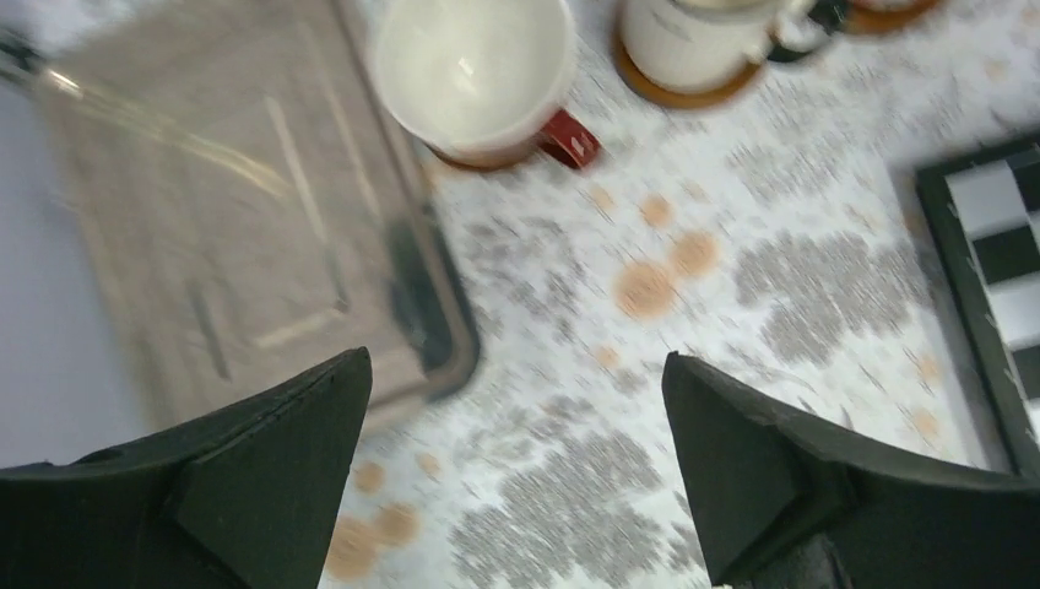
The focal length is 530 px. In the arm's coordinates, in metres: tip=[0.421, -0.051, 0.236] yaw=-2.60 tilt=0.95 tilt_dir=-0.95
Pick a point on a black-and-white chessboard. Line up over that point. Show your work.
Black-and-white chessboard: pixel (980, 189)
Where the gripper would land: (555, 349)
Gap right in the image ~ 0.263 m
Gap up in the image ~ 0.098 m
Image right, in the arm's axes = (cos(yaw), sin(yaw)) = (cos(-2.60), sin(-2.60)) = (-0.857, -0.516)
Image up, in the arm's axes = (-sin(yaw), cos(yaw)) = (0.516, -0.857)
Move = gap right * image right + gap up * image up = 0.263 * (-0.857, -0.516) + 0.098 * (0.516, -0.857) = (-0.175, -0.220) m
Goal = tip + move = (0.421, -0.051) + (-0.175, -0.220) = (0.246, -0.271) m
Distance to move = sqrt((-0.175)**2 + (-0.220)**2) = 0.281 m
Lined up already (within 0.02 m)? 0.281 >= 0.02, so no
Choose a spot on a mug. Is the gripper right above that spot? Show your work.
Mug: pixel (471, 58)
Where the gripper would land: (555, 349)
Gap right in the image ~ -0.052 m
Gap up in the image ~ 0.193 m
Image right, in the arm's axes = (cos(yaw), sin(yaw)) = (cos(-2.60), sin(-2.60)) = (-0.857, -0.516)
Image up, in the arm's axes = (-sin(yaw), cos(yaw)) = (0.516, -0.857)
Move = gap right * image right + gap up * image up = -0.052 * (-0.857, -0.516) + 0.193 * (0.516, -0.857) = (0.144, -0.139) m
Goal = tip + move = (0.421, -0.051) + (0.144, -0.139) = (0.565, -0.190) m
Distance to move = sqrt(0.144**2 + (-0.139)**2) = 0.200 m
Lined up (within 0.02 m)? 0.200 >= 0.02, so no
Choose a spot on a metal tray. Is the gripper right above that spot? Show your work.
Metal tray: pixel (247, 184)
Where the gripper would land: (555, 349)
Gap right in the image ~ -0.228 m
Gap up in the image ~ 0.122 m
Image right, in the arm's axes = (cos(yaw), sin(yaw)) = (cos(-2.60), sin(-2.60)) = (-0.857, -0.516)
Image up, in the arm's axes = (-sin(yaw), cos(yaw)) = (0.516, -0.857)
Move = gap right * image right + gap up * image up = -0.228 * (-0.857, -0.516) + 0.122 * (0.516, -0.857) = (0.258, 0.013) m
Goal = tip + move = (0.421, -0.051) + (0.258, 0.013) = (0.679, -0.038) m
Distance to move = sqrt(0.258**2 + 0.013**2) = 0.258 m
Lined up (within 0.02 m)? 0.258 >= 0.02, so no
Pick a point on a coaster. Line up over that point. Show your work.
Coaster: pixel (670, 98)
Where the gripper would land: (555, 349)
Gap right in the image ~ 0.079 m
Gap up in the image ~ 0.167 m
Image right, in the arm's axes = (cos(yaw), sin(yaw)) = (cos(-2.60), sin(-2.60)) = (-0.857, -0.516)
Image up, in the arm's axes = (-sin(yaw), cos(yaw)) = (0.516, -0.857)
Move = gap right * image right + gap up * image up = 0.079 * (-0.857, -0.516) + 0.167 * (0.516, -0.857) = (0.018, -0.184) m
Goal = tip + move = (0.421, -0.051) + (0.018, -0.184) = (0.439, -0.235) m
Distance to move = sqrt(0.018**2 + (-0.184)**2) = 0.185 m
Lined up already (within 0.02 m)? 0.185 >= 0.02, so no
